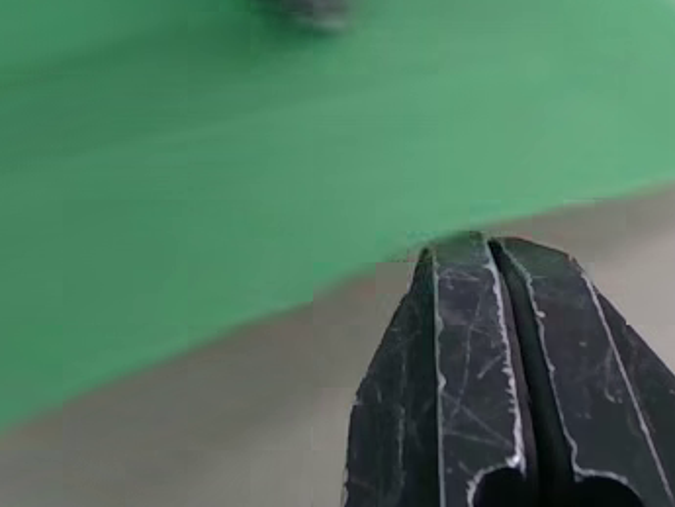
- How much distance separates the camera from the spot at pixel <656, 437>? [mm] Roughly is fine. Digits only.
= 62
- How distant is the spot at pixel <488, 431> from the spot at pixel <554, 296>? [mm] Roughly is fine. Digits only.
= 18
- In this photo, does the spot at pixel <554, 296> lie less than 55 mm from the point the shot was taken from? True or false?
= false
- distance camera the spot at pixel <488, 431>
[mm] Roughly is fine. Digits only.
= 62
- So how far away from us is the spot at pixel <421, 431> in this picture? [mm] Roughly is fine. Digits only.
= 63
